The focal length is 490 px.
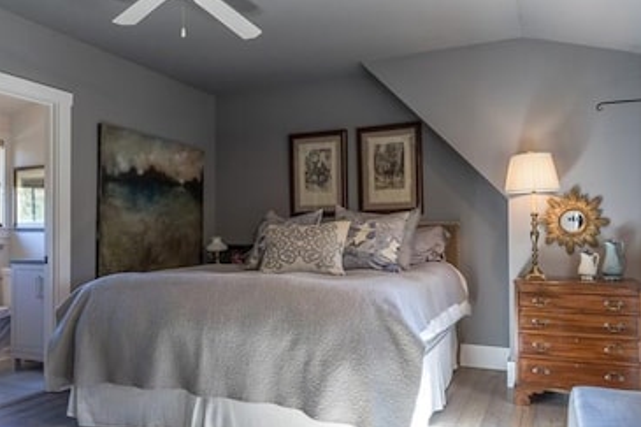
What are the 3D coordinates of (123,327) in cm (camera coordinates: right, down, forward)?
(-102, 60, 258)

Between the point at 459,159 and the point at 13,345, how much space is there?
3974mm

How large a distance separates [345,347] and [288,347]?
0.28 metres

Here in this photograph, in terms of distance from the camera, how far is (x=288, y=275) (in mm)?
2745

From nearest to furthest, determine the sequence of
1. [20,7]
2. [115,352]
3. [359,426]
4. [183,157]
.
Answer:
[359,426], [115,352], [20,7], [183,157]

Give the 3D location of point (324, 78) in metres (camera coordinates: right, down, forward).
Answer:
(0.05, -1.20, 4.51)

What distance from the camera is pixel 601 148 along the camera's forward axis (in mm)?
3243

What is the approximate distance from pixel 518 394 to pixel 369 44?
8.68 ft

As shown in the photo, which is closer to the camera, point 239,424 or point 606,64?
point 239,424

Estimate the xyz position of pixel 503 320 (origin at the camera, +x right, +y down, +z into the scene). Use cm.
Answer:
(144, 85, 372)

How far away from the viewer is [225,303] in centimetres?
239

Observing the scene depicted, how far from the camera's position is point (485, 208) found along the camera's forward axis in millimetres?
3862

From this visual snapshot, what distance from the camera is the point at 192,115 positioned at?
15.9ft

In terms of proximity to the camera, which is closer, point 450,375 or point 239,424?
point 239,424

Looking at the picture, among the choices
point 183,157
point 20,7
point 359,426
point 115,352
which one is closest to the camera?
point 359,426

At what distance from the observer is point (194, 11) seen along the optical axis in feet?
10.7

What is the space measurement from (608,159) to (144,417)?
3.27 m

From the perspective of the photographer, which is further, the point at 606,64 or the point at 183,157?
the point at 183,157

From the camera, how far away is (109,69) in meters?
4.02

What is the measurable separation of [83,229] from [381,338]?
2.68 m

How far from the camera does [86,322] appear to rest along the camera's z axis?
2.66 meters

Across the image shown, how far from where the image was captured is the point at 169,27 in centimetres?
350

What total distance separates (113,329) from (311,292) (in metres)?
1.12
